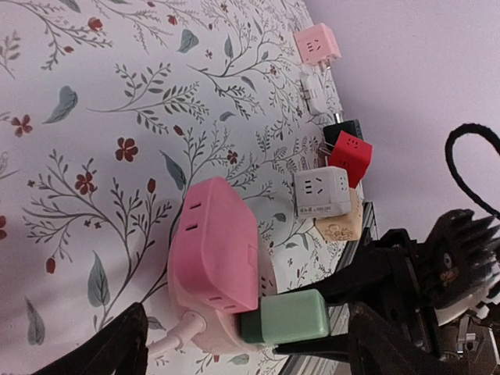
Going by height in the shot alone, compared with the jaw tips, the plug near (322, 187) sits higher.
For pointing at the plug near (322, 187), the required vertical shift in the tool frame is down.
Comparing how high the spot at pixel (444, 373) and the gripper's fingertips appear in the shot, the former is lower.
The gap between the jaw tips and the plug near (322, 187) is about 228 mm.
